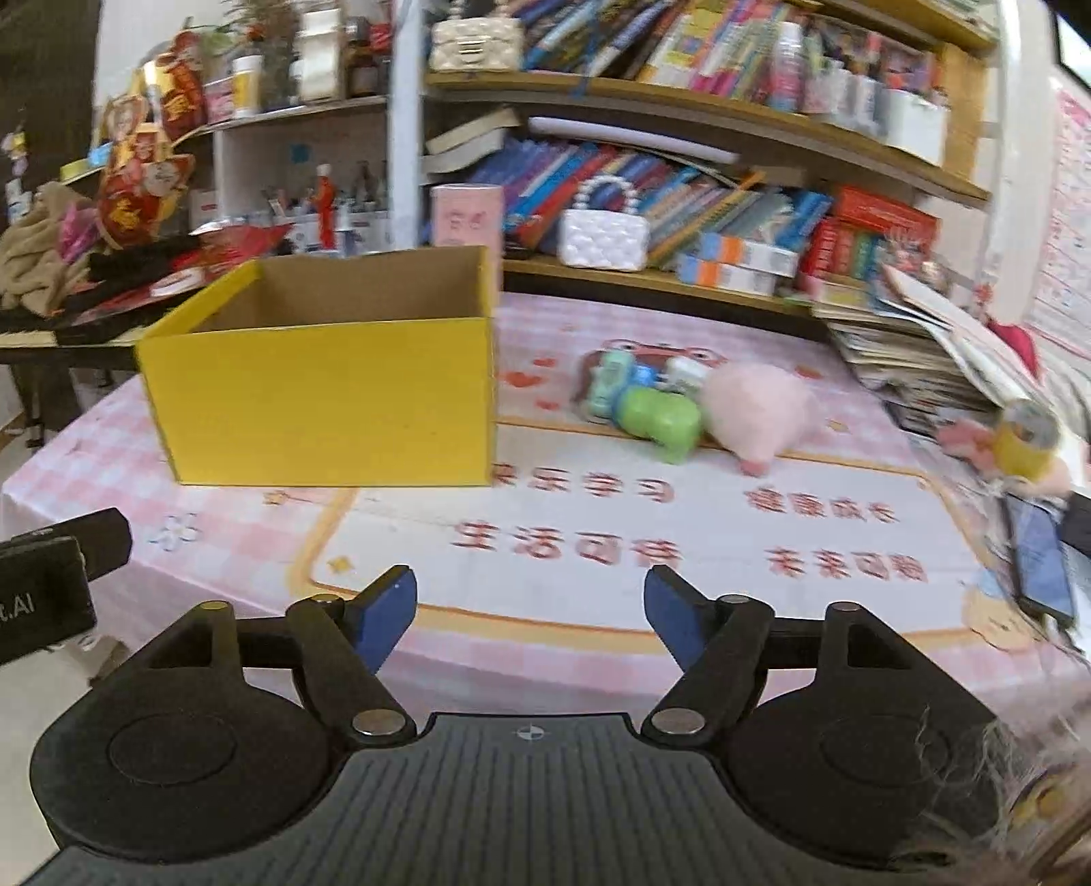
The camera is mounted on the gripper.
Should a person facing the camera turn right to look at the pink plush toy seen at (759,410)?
no
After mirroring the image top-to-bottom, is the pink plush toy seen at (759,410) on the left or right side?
right
